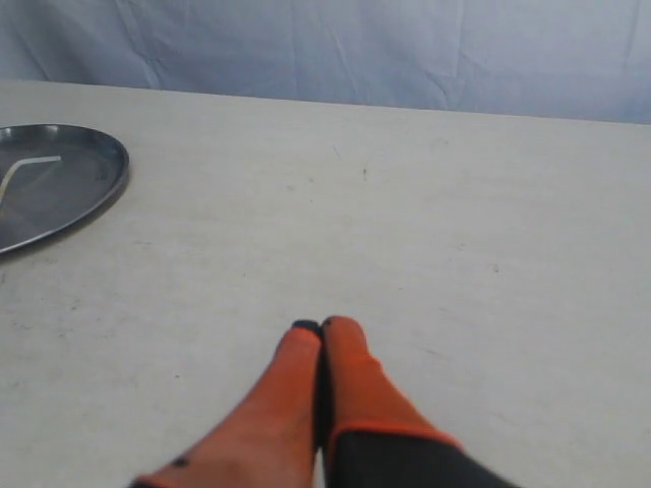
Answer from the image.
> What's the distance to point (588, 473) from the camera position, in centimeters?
Looks like 27.0 cm.
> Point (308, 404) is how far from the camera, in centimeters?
8.0 cm, roughly.
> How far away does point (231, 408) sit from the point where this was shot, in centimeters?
It's 30.5 cm away.
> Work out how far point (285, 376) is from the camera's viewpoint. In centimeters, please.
Point (285, 376) sits about 8.8 cm away.
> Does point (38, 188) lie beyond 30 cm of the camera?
Yes.
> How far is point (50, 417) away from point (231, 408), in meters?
About 0.107 m apart.
